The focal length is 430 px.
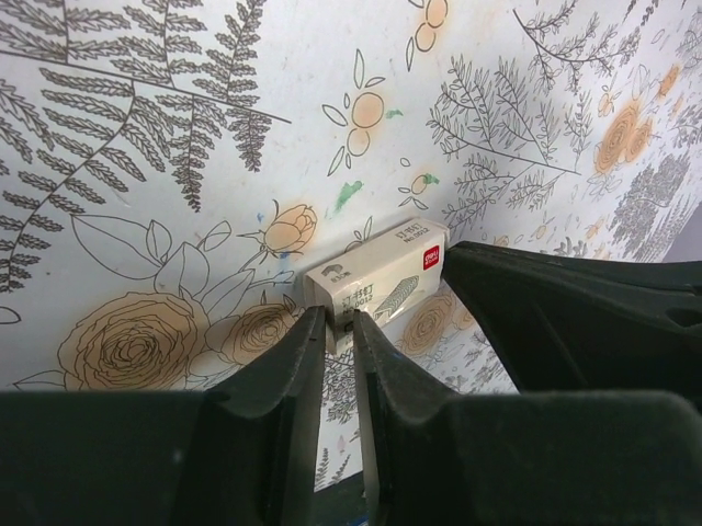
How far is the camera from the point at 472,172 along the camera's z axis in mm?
184

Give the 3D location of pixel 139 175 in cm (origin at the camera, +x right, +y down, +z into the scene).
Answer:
(-4.7, -2.1, 10.0)

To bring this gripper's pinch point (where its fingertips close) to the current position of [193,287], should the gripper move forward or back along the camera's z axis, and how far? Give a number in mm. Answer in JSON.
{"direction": "back", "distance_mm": 26}

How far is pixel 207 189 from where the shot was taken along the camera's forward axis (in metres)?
0.112

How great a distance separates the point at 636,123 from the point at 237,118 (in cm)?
27.8

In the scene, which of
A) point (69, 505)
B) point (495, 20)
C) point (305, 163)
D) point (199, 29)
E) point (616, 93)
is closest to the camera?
point (69, 505)

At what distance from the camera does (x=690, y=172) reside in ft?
1.388

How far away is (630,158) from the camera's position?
0.297 meters

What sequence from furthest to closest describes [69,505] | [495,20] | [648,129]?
[648,129]
[495,20]
[69,505]

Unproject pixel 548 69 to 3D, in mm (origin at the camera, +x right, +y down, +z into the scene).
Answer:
(89, -85, 183)

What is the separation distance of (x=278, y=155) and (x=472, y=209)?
4.32 inches

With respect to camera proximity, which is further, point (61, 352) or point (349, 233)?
point (349, 233)

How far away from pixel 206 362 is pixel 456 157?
0.399ft

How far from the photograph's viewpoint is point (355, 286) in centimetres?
14.3

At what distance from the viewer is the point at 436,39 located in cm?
13.6

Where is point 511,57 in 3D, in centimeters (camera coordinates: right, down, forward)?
(6.5, -8.0, 16.4)

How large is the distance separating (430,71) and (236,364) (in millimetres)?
119

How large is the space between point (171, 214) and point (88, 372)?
4.9cm

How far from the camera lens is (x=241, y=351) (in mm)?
148

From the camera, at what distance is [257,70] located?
105 mm

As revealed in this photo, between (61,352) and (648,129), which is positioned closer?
(61,352)

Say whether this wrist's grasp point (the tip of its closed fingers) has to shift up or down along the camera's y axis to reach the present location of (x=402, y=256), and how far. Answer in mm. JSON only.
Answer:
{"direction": "up", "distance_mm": 22}

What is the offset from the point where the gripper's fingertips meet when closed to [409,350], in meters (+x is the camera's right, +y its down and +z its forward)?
(0.037, 0.026, 0.076)

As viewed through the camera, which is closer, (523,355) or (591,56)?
(523,355)

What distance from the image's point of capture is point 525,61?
17.0cm

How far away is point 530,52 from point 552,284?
0.094 meters

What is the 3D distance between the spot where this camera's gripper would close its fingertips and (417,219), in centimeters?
5.3
